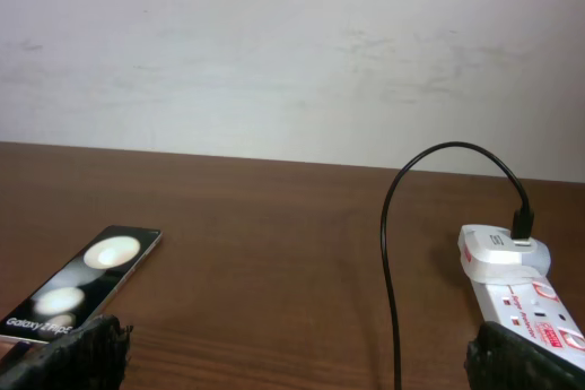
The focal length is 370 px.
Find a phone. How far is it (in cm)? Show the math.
Pixel: (80, 288)
Endpoints: (22, 341), (148, 229)
Size in the image = √((148 - 22)² + (341 - 229)²) = 169 px
True size ≈ 16.3 cm
Distance = focal length · true size / size in the image = 370 · 16.3 / 169 = 35.7 cm
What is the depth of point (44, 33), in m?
0.587
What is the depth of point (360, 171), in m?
0.603
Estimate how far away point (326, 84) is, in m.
0.565
